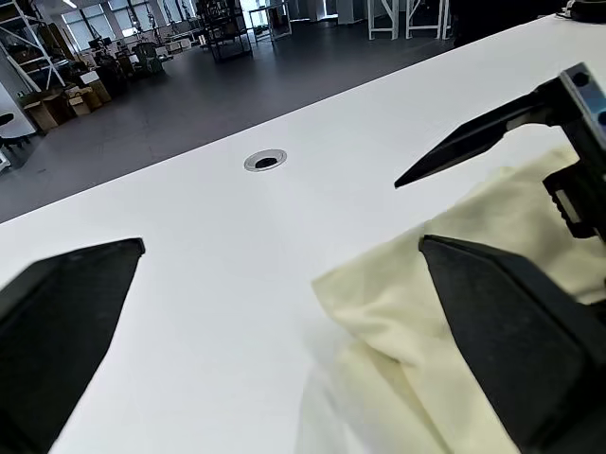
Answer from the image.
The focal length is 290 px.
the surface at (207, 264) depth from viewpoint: 27.3 centimetres
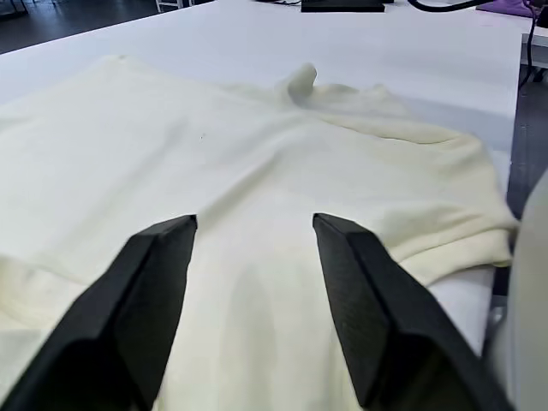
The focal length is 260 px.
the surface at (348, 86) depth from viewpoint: 30.9 centimetres
